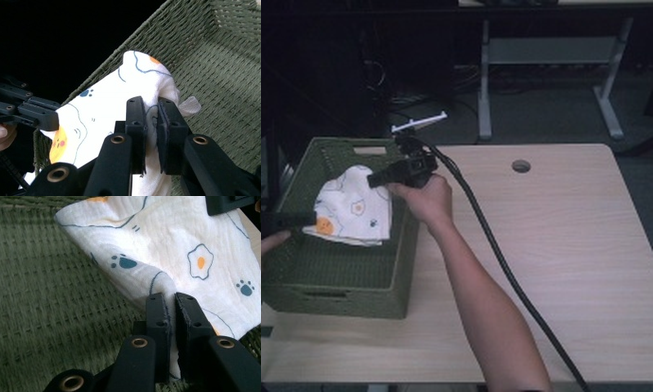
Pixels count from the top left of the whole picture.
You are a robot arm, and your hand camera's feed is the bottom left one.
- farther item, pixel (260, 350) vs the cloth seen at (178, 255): pixel (260, 350)
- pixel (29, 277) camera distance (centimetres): 27.3
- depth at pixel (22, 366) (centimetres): 21.9
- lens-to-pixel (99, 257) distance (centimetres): 12.3
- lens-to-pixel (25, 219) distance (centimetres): 31.8
